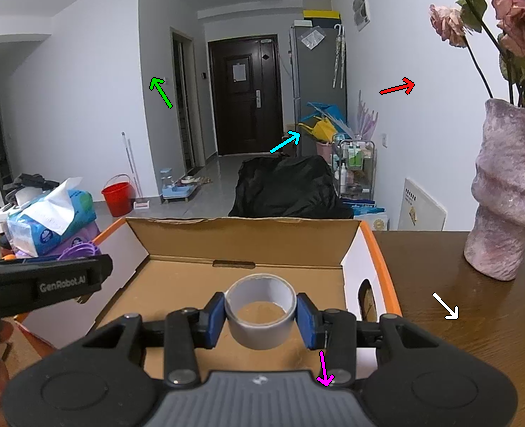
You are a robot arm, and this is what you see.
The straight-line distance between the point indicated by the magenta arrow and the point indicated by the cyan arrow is 288 cm.
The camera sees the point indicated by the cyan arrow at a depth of 277 cm.
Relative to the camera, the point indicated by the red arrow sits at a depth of 102 cm.
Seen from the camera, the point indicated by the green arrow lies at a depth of 242 cm.
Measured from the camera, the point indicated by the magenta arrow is 5 cm away.
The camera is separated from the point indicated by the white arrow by 22 cm.
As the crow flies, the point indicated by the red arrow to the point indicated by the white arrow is 121 cm.
